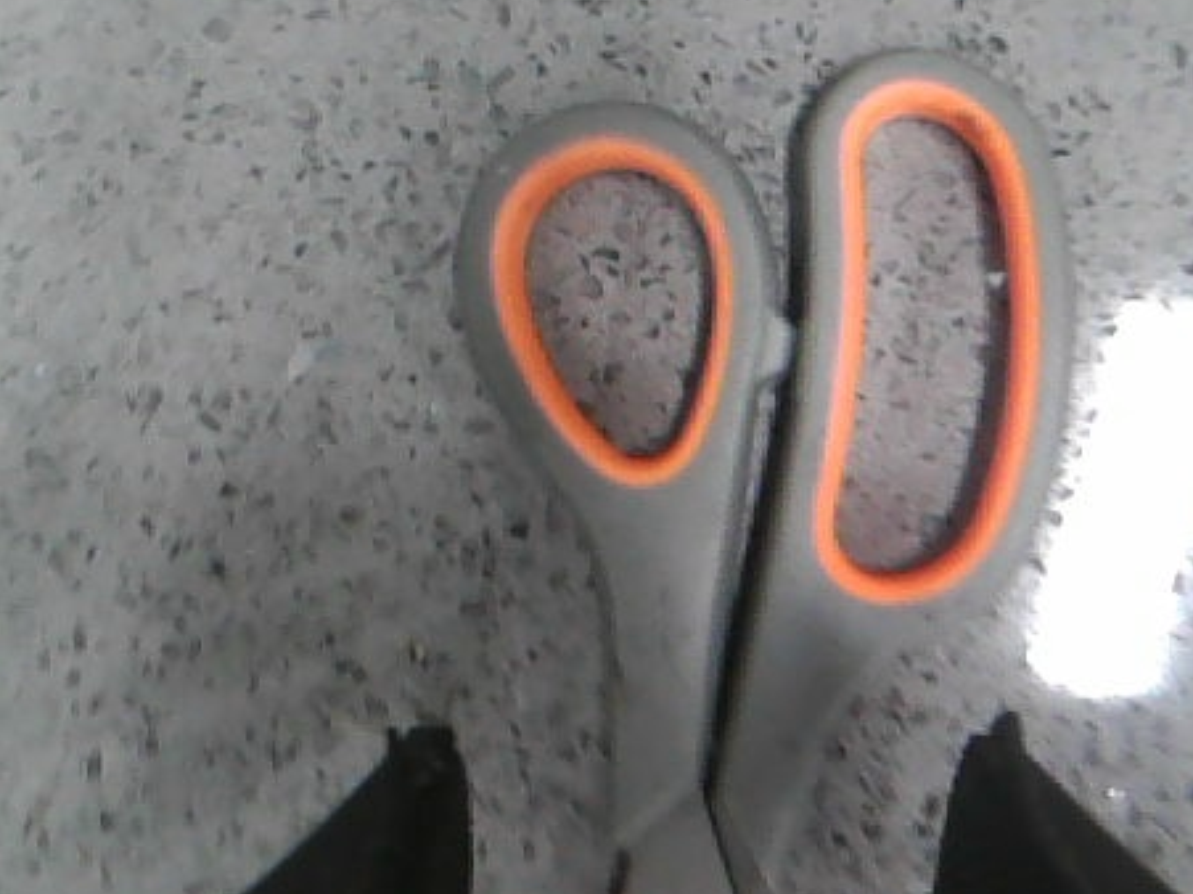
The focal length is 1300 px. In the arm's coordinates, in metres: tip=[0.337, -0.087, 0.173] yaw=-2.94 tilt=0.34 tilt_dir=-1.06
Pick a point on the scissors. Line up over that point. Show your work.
Scissors: pixel (744, 646)
Going straight down, the gripper lands at: (741, 703)
Error right in the picture ≈ -0.001 m
Error up in the picture ≈ 0.007 m
Picture right, in the arm's axes = (cos(yaw), sin(yaw)) = (cos(-2.94), sin(-2.94)) = (-0.980, -0.200)
Picture up, in the arm's axes = (-sin(yaw), cos(yaw)) = (0.200, -0.980)
Move = error right * picture right + error up * picture up = -0.001 * (-0.980, -0.200) + 0.007 * (0.200, -0.980) = (0.002, -0.007) m
New position = tip + move = (0.337, -0.087) + (0.002, -0.007) = (0.339, -0.094) m
Distance to move = sqrt(0.002^2 + (-0.007)^2) = 0.007 m
Lined up before the move (within 0.02 m)? 0.007 < 0.02, so yes
